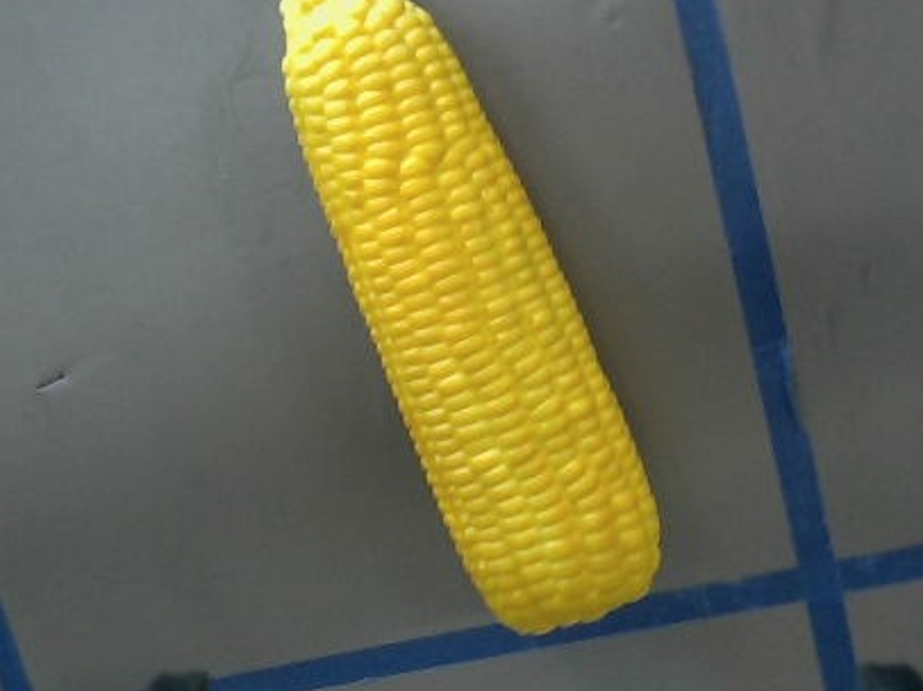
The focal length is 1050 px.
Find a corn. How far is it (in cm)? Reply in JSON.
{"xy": [510, 408], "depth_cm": 23.3}
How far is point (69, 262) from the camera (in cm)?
28.9
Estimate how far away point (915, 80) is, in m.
0.252
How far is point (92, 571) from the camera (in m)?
0.307
